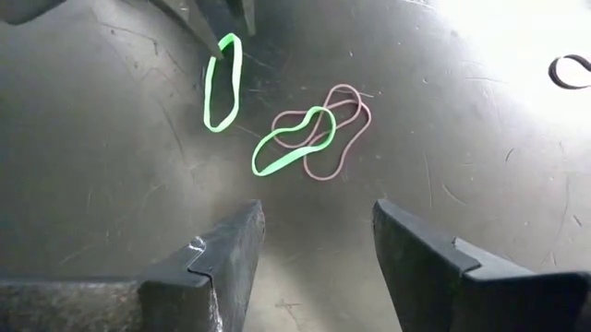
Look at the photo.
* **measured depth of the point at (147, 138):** 23.0 centimetres
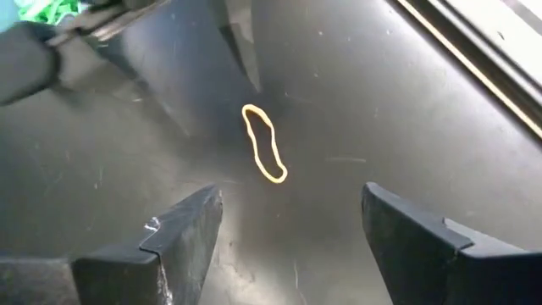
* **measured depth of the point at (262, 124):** 26.7 centimetres
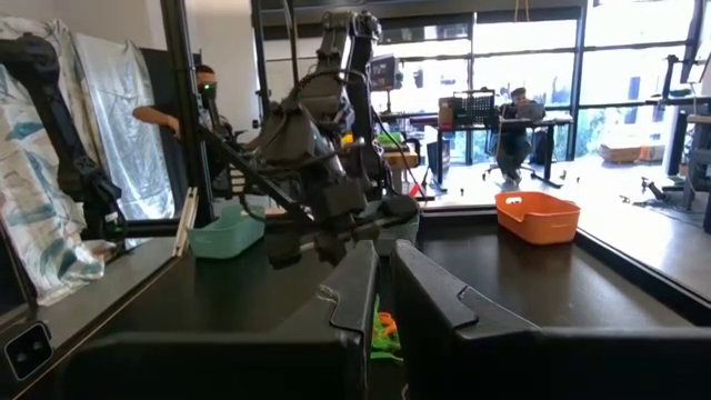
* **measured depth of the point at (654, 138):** 375.4 centimetres
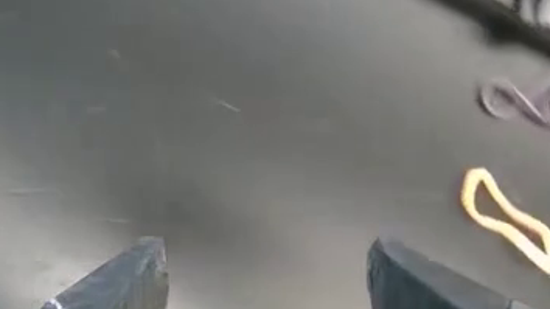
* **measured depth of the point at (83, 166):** 29.2 centimetres
